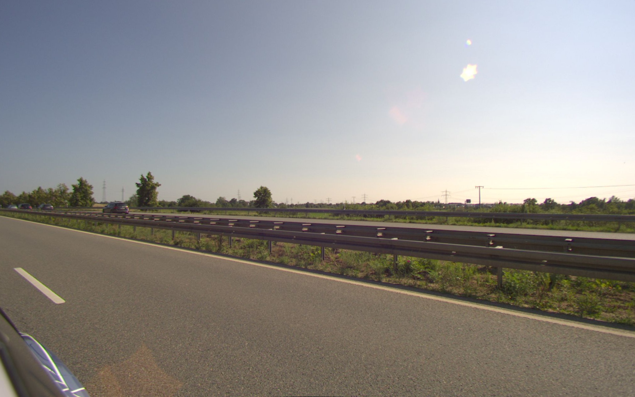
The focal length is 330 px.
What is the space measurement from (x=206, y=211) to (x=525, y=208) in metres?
31.4

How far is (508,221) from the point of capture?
22092 millimetres

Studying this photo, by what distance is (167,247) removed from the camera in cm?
1131

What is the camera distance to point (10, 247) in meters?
11.4

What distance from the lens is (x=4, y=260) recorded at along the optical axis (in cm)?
880

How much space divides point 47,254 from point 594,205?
28.9 metres

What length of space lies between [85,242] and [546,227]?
21.9 meters

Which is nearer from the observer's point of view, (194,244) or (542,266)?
(542,266)

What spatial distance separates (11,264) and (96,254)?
1945 millimetres

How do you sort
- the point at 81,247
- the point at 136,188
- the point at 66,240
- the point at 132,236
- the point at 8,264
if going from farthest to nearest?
the point at 136,188, the point at 132,236, the point at 66,240, the point at 81,247, the point at 8,264

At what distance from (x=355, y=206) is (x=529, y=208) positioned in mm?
14064

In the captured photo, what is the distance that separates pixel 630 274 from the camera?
431cm

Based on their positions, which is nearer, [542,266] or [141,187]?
[542,266]

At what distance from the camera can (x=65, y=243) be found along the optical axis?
490 inches

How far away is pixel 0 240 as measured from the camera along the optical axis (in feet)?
45.3

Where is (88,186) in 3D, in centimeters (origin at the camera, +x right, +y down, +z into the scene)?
(-5163, -238, 7598)

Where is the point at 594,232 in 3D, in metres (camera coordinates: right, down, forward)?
(13.38, 1.60, 15.67)

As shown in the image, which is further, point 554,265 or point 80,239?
point 80,239

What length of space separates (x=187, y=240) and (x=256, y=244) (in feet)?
14.3

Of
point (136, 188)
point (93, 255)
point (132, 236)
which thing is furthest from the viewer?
point (136, 188)

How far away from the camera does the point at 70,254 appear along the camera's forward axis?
9750 millimetres

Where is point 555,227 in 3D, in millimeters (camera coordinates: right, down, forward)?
(12617, 1512, 17126)

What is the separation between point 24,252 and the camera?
10.0 metres
